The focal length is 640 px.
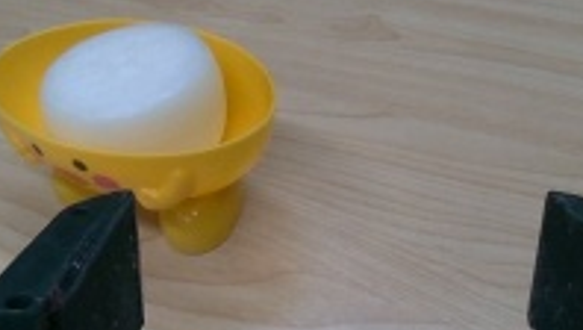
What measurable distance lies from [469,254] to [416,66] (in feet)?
0.40

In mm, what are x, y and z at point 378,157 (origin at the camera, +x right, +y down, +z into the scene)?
(37, -3, 275)

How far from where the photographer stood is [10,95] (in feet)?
0.82

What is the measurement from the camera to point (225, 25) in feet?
1.22

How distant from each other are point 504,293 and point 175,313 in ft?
0.38

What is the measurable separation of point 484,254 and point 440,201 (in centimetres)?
3.0

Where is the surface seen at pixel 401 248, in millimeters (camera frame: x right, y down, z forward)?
(41, 31, 237)

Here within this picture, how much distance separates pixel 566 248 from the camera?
0.304 feet

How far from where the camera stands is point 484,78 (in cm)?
30.7

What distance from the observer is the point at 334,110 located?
0.992 ft

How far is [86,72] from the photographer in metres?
0.23

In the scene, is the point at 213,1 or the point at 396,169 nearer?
the point at 396,169

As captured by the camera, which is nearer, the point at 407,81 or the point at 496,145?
the point at 496,145

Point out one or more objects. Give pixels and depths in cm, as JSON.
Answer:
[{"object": "bowl", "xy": [148, 163], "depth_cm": 20.6}]

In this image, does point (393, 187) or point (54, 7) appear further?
point (54, 7)

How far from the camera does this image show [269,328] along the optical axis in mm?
217

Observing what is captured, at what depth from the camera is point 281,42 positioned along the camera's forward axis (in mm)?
350

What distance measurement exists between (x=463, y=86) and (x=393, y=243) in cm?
10.2
